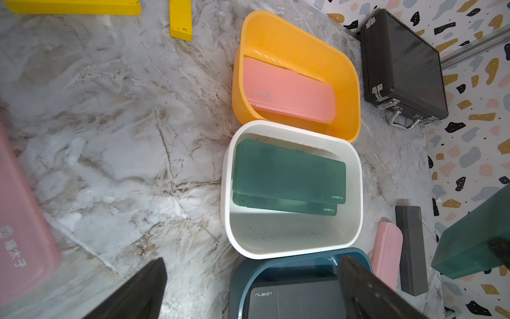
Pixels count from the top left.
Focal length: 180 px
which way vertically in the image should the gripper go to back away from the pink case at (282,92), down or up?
down
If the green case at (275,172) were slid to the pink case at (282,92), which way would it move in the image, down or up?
up
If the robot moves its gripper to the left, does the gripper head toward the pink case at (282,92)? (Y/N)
N
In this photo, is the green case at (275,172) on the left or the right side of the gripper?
right
